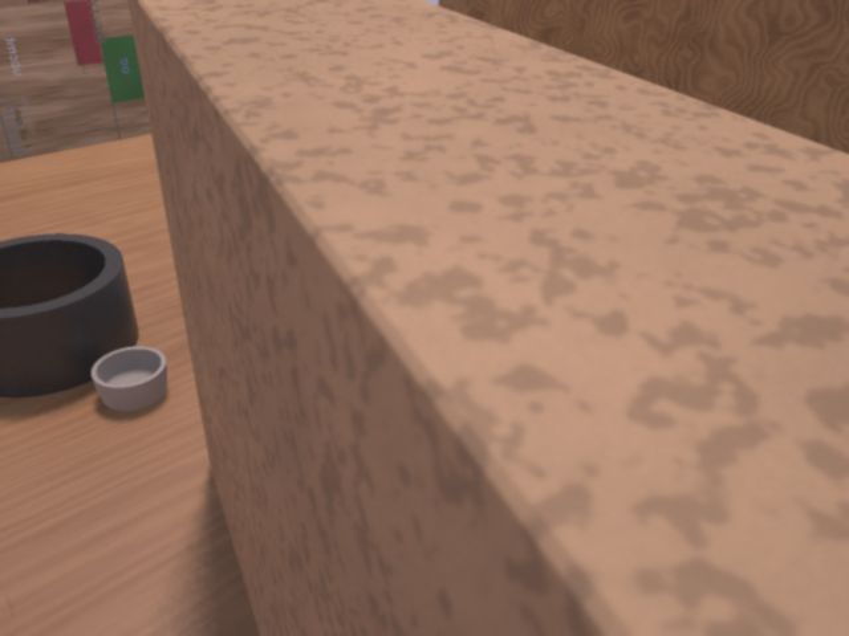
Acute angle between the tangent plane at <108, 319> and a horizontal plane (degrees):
90
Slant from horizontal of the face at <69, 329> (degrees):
90
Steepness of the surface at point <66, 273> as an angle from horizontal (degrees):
90
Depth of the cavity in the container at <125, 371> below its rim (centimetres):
1.2
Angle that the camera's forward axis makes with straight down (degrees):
58
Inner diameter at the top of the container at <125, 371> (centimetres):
3.1
